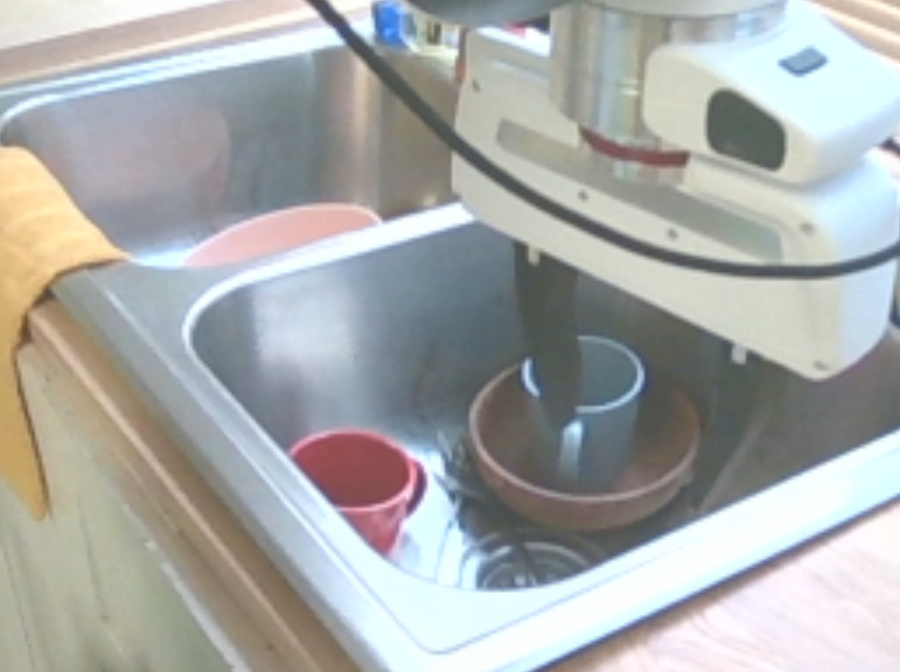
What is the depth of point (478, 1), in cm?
39.7
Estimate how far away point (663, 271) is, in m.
0.514
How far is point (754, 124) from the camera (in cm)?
44.0
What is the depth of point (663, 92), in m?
0.450
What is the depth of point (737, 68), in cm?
44.0
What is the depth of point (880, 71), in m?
0.453
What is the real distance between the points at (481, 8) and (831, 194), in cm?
12.9
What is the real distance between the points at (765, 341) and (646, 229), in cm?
6.2
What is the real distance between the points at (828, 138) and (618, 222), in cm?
10.9
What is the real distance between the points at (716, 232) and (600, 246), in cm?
5.7
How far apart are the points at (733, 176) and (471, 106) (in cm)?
13.3
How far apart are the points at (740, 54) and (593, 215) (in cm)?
10.1
